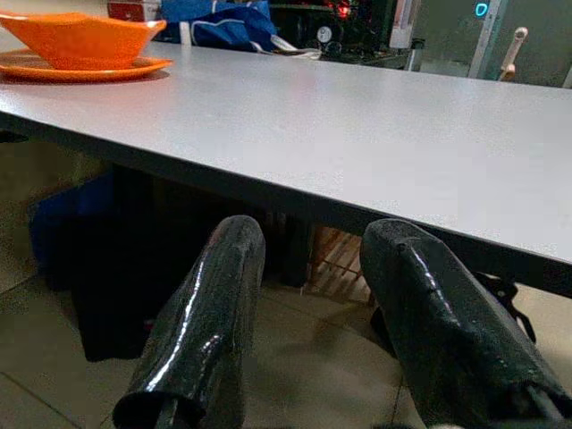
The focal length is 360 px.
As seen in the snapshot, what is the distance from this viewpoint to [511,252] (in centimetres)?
16.6

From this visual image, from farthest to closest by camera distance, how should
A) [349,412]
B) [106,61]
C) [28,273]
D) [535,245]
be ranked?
1. [28,273]
2. [349,412]
3. [106,61]
4. [535,245]

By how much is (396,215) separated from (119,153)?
19.3 centimetres

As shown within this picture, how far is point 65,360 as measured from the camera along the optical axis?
34.14 inches

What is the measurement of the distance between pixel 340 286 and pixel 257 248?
3.671ft

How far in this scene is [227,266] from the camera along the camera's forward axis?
7.1 cm

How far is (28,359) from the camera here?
870 mm

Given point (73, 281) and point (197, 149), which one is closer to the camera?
point (197, 149)

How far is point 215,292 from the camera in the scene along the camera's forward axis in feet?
0.212

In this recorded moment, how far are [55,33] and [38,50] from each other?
3.3 cm

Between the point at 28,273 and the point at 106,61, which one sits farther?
the point at 28,273

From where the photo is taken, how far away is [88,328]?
0.884 m

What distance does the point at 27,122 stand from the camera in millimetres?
291

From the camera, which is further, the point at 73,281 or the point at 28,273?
the point at 28,273

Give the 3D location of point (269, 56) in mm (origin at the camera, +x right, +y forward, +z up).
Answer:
(-36, 846, 364)

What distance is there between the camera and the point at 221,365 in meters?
0.058

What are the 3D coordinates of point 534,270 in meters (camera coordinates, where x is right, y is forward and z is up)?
(0.113, 0.164, -0.026)

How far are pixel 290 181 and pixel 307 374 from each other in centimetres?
77.1

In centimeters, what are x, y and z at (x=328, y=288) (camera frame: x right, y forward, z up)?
(13.8, 116.1, -24.0)

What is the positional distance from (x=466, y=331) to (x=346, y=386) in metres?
0.884

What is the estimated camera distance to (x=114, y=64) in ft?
1.459

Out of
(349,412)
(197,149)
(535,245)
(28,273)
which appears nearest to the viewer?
(535,245)

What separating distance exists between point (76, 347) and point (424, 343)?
1041 millimetres
